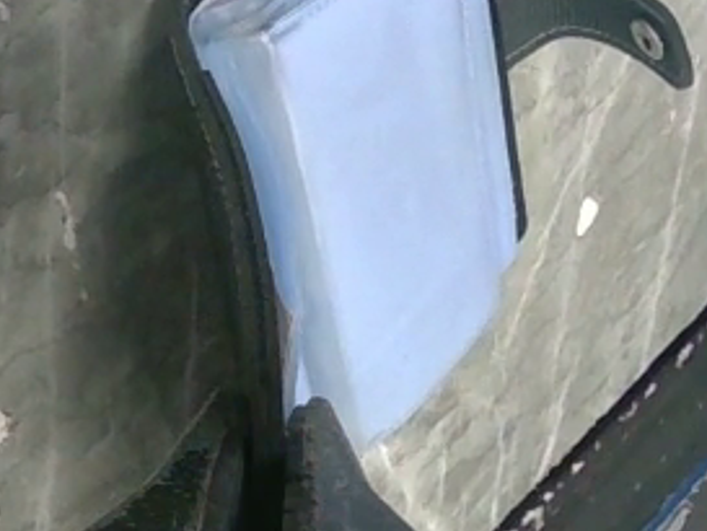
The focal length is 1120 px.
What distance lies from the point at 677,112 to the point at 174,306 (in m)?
0.18

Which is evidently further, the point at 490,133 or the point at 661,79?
the point at 661,79

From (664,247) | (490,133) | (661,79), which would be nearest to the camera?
(490,133)

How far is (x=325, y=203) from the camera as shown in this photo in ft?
0.61

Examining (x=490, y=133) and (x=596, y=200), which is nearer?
(x=490, y=133)

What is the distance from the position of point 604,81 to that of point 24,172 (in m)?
0.16

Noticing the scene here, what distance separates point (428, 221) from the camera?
0.21m

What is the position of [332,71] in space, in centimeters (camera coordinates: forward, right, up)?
(18.1, -0.3, 3.1)

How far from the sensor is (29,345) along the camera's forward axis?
0.18 meters

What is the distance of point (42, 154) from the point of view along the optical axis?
0.17m

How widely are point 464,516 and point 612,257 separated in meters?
0.08

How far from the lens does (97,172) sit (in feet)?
0.59

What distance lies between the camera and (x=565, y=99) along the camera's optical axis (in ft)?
0.90

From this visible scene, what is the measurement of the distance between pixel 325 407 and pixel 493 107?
10.1cm

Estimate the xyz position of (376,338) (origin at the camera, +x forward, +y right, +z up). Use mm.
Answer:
(207, 4, -13)

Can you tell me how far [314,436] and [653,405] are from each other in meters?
0.26

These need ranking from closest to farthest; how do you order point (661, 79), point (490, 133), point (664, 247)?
1. point (490, 133)
2. point (661, 79)
3. point (664, 247)

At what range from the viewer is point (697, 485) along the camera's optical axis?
0.40m

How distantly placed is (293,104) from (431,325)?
0.06 metres

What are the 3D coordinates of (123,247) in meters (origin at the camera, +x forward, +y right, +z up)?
(0.189, -0.039, 0.003)

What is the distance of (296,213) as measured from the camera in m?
0.19

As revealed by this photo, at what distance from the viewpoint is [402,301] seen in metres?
0.21
